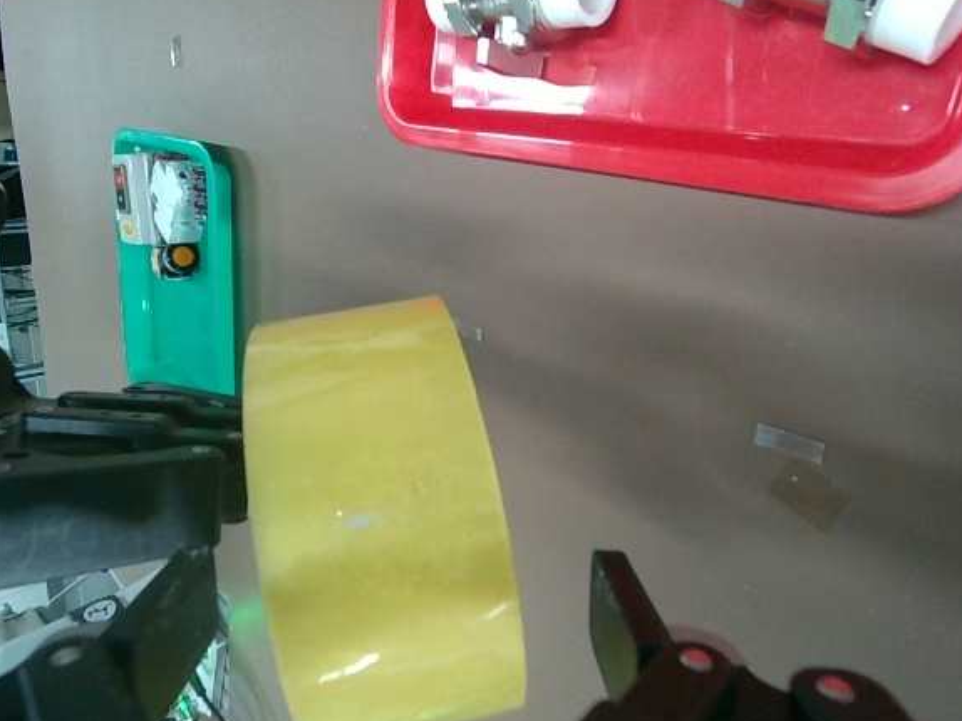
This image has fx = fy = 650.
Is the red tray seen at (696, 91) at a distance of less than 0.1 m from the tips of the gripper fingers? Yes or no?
no
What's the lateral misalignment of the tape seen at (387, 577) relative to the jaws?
0.006 m to the left
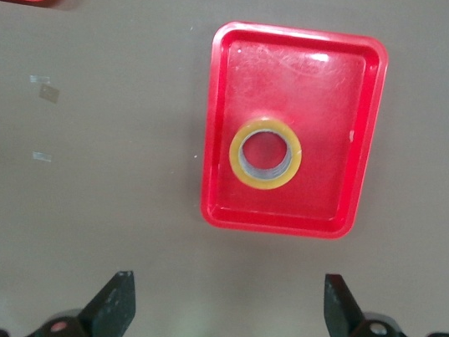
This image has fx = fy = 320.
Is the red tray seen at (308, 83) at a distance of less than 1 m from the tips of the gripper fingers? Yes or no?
yes
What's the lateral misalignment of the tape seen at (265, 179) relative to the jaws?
0.033 m to the right
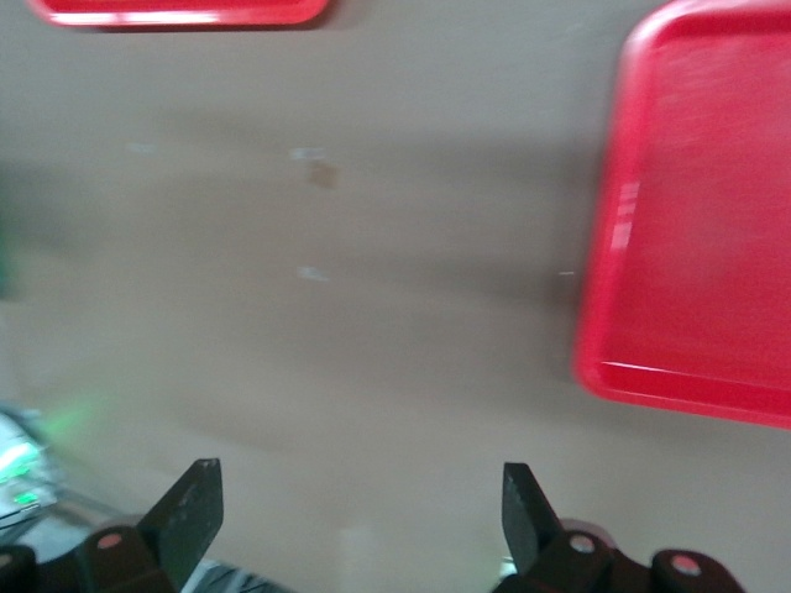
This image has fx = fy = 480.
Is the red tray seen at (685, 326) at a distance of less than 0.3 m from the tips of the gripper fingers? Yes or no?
no
